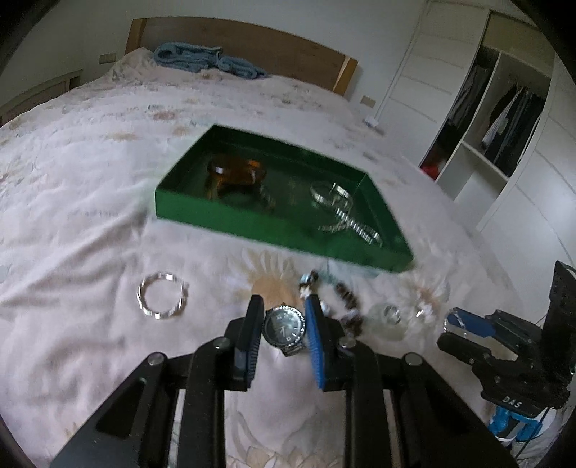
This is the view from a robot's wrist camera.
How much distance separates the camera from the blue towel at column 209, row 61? 94.1 centimetres.
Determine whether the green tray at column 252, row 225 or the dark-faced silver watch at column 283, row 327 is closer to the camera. The dark-faced silver watch.
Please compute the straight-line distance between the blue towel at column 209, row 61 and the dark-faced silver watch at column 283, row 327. 147.7 centimetres.
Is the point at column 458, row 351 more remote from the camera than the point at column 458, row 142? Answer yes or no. No.
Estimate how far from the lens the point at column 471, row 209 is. 145.6 centimetres.
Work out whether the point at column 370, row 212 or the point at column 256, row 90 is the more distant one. The point at column 256, row 90.
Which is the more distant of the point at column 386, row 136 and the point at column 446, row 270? The point at column 386, row 136.
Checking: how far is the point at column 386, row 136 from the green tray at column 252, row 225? 214.5 centimetres.
